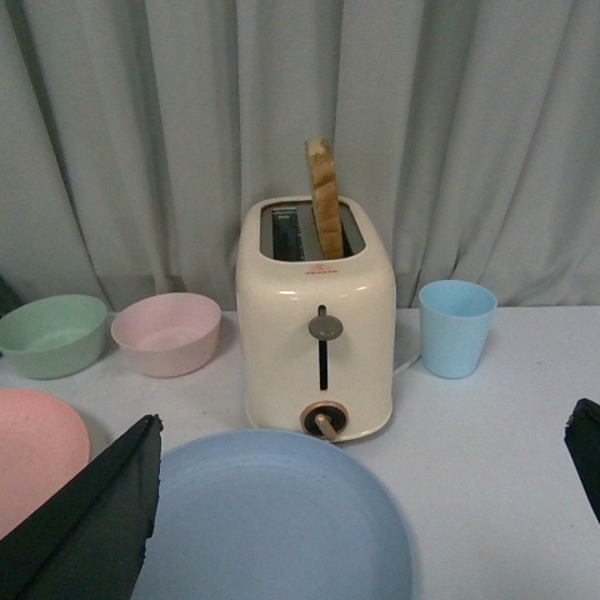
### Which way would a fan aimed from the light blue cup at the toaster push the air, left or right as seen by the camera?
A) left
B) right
A) left

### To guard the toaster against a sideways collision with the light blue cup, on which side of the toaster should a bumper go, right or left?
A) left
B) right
B) right

